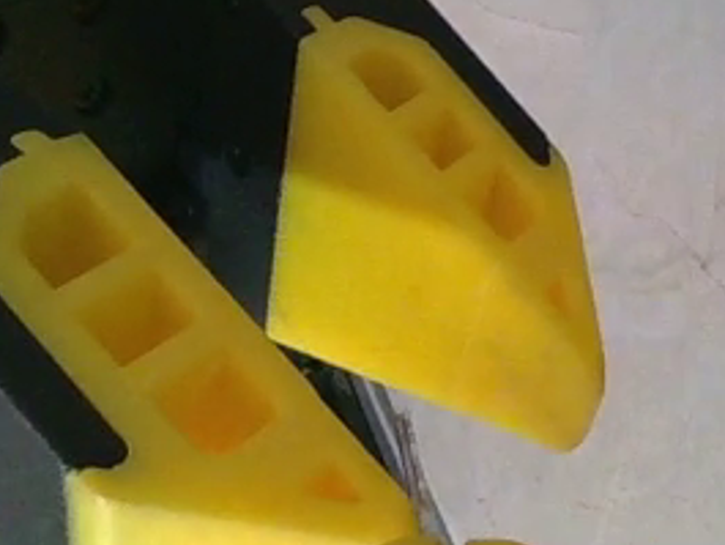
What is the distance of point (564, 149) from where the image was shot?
365 millimetres

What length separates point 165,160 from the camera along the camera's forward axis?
167mm

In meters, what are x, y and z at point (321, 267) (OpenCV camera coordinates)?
(-0.006, -0.001, 0.160)

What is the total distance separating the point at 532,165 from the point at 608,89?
21.0cm

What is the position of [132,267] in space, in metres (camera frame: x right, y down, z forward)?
(-0.024, -0.001, 0.115)

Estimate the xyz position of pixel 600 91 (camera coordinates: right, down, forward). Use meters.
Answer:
(0.079, -0.060, 0.350)

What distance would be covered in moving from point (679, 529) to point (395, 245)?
0.588ft

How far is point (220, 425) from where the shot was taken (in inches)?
4.51

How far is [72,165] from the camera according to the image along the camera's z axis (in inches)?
4.70

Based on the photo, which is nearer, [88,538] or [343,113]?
[88,538]

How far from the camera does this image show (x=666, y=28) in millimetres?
321

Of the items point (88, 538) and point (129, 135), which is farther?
point (129, 135)

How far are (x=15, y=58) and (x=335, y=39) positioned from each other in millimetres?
41

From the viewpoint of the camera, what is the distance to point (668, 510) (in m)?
0.294

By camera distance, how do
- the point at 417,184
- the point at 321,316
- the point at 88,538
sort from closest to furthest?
the point at 88,538 → the point at 417,184 → the point at 321,316

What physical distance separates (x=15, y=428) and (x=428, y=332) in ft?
0.204

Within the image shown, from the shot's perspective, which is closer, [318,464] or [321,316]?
[318,464]

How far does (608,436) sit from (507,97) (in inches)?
7.58

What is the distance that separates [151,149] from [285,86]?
2.7cm

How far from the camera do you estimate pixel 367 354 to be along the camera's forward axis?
0.163 metres

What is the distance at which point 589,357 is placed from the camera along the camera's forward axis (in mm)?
135

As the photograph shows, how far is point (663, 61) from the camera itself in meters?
0.320

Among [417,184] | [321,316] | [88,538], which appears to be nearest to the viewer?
[88,538]
